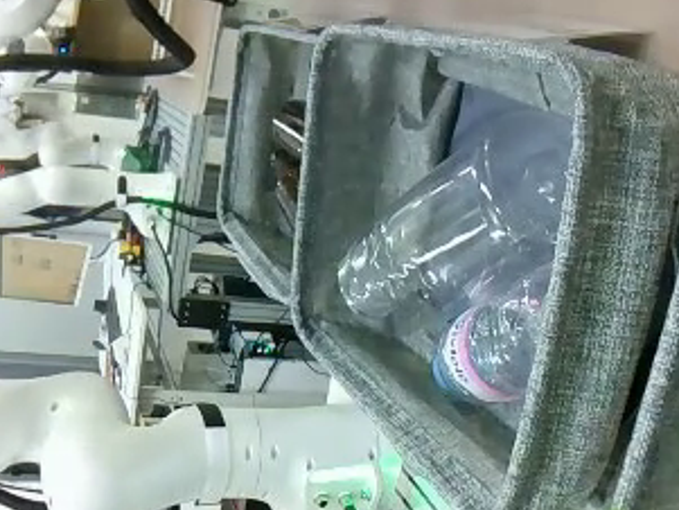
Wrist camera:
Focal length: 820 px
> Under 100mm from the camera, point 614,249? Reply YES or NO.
NO
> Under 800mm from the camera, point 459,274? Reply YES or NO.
YES
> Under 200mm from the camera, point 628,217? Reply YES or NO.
NO
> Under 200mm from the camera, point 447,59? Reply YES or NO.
NO
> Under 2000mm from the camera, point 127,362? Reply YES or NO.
NO
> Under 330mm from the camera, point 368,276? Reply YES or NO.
NO
